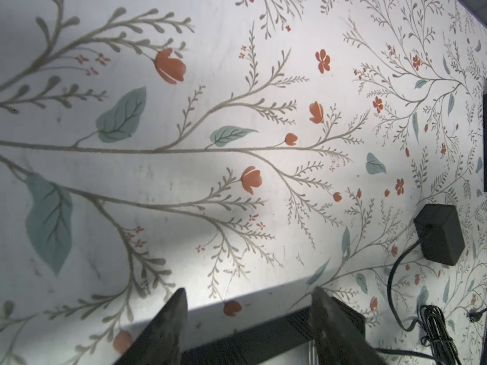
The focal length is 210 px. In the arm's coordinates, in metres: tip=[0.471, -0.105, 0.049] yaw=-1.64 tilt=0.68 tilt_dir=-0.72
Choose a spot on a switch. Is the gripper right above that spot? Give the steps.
Switch: at (257, 338)
Spot straight below the gripper: (223, 276)
Error right in the picture ≈ 0.020 m
Error up in the picture ≈ -0.036 m
Picture right, in the arm's axes = (cos(yaw), sin(yaw)) = (cos(-1.64), sin(-1.64)) = (-0.069, -0.998)
Picture up, in the arm's axes = (-sin(yaw), cos(yaw)) = (0.998, -0.069)
Move = error right × picture right + error up × picture up = 0.020 × (-0.069, -0.998) + (-0.036) × (0.998, -0.069) = (-0.037, -0.017) m
Target = tip + move = (0.471, -0.105) + (-0.037, -0.017) = (0.434, -0.122) m
Distance to move = √((-0.037)² + (-0.017)²) = 0.041 m
Lined up (within 0.02 m)? 0.041 ≥ 0.02, so no
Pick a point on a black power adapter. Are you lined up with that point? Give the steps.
Black power adapter: at (438, 238)
Spot straight below the gripper: (223, 276)
Error right in the picture ≈ 0.227 m
Error up in the picture ≈ 0.003 m
Picture right, in the arm's axes = (cos(yaw), sin(yaw)) = (cos(-1.64), sin(-1.64)) = (-0.069, -0.998)
Picture up, in the arm's axes = (-sin(yaw), cos(yaw)) = (0.998, -0.069)
Move = error right × picture right + error up × picture up = 0.227 × (-0.069, -0.998) + 0.003 × (0.998, -0.069) = (-0.013, -0.227) m
Target = tip + move = (0.471, -0.105) + (-0.013, -0.227) = (0.458, -0.332) m
Distance to move = √((-0.013)² + (-0.227)²) = 0.227 m
Lined up (within 0.02 m)? 0.227 ≥ 0.02, so no
